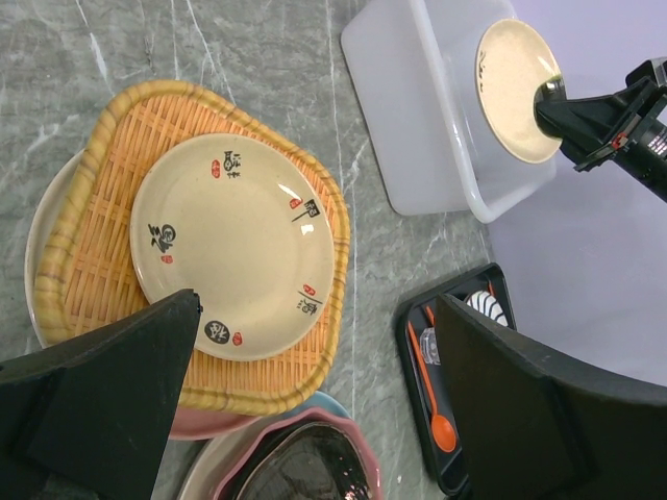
Question: Suppose you trimmed away the left half of the picture. Would most of the small cream plate located at x=230, y=224 remain?
A: yes B: no
Answer: B

Question: To centre the small cream plate located at x=230, y=224 in the photo, should the small cream plate located at x=230, y=224 be slid left or right, as seen from the camera?
A: left B: right
Answer: B

Question: Would cropping away the right half of this picture keep the part of the orange woven-look plate located at x=87, y=285 in view?
A: yes B: no
Answer: A

